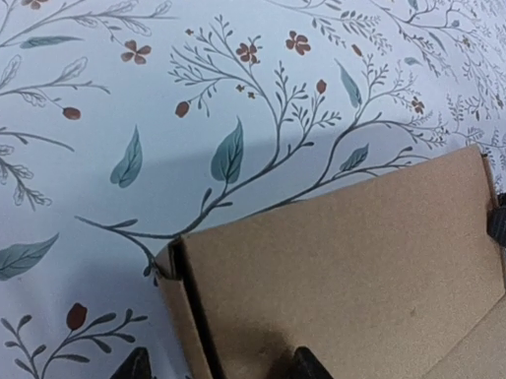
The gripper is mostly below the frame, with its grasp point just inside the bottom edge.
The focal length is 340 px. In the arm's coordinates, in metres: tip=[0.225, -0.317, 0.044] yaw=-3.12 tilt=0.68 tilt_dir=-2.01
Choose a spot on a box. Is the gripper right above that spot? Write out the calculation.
Box: pixel (352, 266)
Where the gripper would land: (221, 365)
Error right in the picture ≈ 0.046 m
Error up in the picture ≈ 0.029 m
Picture right, in the arm's axes = (cos(yaw), sin(yaw)) = (cos(-3.12), sin(-3.12)) = (-1.000, -0.022)
Picture up, in the arm's axes = (-sin(yaw), cos(yaw)) = (0.022, -1.000)
Move = error right × picture right + error up × picture up = 0.046 × (-1.000, -0.022) + 0.029 × (0.022, -1.000) = (-0.045, -0.030) m
Goal = tip + move = (0.225, -0.317) + (-0.045, -0.030) = (0.180, -0.347) m
Distance to move = √((-0.045)² + (-0.030)²) = 0.054 m
Lined up (within 0.02 m)? 0.054 ≥ 0.02, so no
